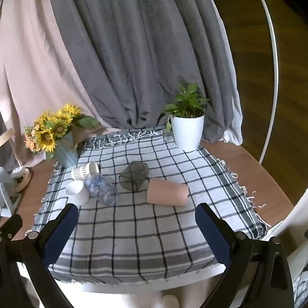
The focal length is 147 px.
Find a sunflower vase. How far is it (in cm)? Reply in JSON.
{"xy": [66, 151], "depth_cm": 59.3}
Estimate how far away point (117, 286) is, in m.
0.27
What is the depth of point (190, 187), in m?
0.44
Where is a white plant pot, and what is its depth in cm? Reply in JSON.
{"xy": [189, 132], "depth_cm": 52.9}
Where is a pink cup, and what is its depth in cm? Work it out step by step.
Location: (167, 192)
Edge pixels: (147, 190), (187, 196)
Size in the image = sqrt((187 - 147)^2 + (196 - 190)^2) = 40 px
Physical size: about 10.7 cm
Depth = focal length * physical size / size in the image = 147 * 10.7 / 40 = 39.3 cm
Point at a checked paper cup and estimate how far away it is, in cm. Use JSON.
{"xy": [84, 170], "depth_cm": 50.6}
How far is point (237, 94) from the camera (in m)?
0.47
